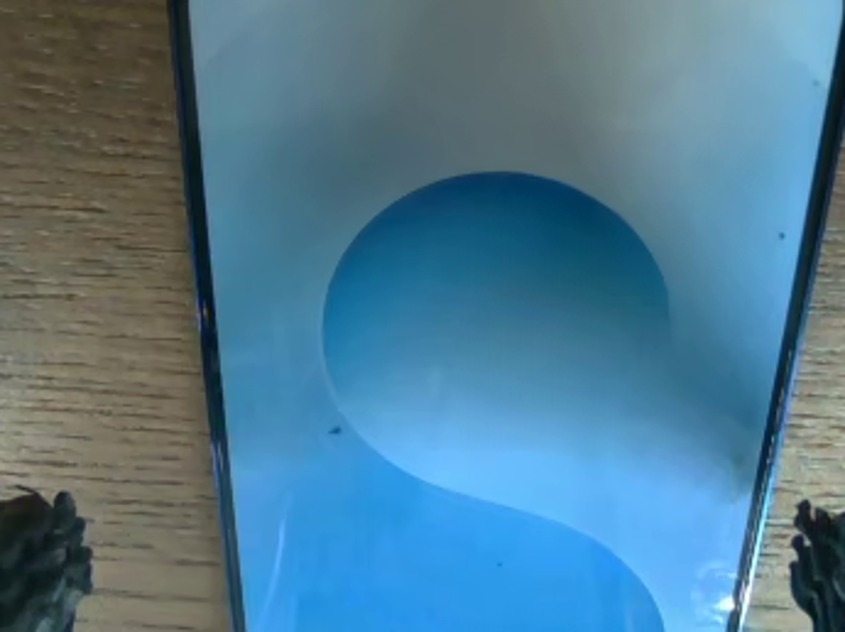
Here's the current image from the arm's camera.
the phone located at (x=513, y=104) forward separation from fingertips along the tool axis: 0.021 m
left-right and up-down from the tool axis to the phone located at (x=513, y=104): 0.007 m right, then 0.048 m up
